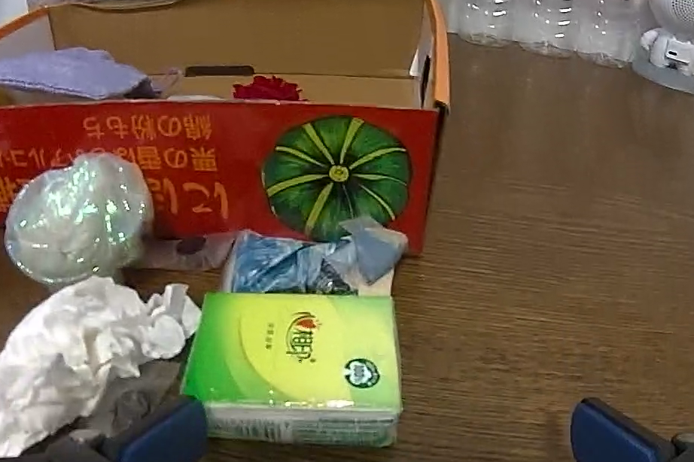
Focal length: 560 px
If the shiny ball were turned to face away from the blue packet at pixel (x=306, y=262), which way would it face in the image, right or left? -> left
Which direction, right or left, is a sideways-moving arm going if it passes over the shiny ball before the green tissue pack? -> right
